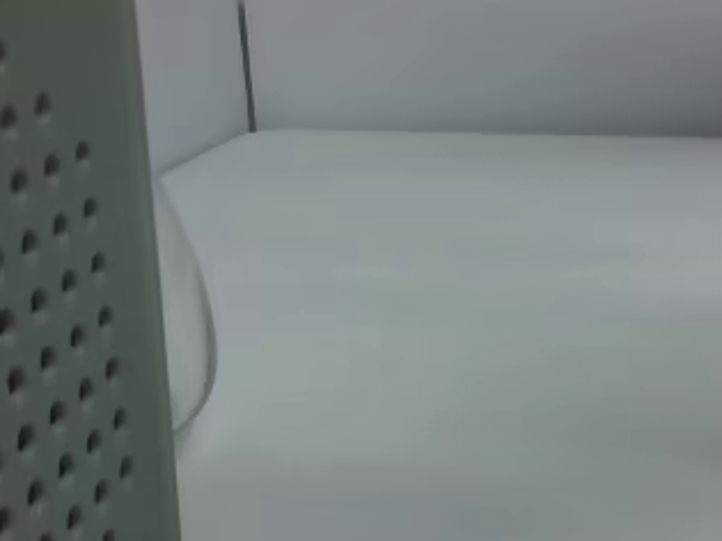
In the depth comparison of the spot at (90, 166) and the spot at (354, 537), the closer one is the spot at (90, 166).
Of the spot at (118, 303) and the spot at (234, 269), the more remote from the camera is the spot at (234, 269).
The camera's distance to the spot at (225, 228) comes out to 63 centimeters.
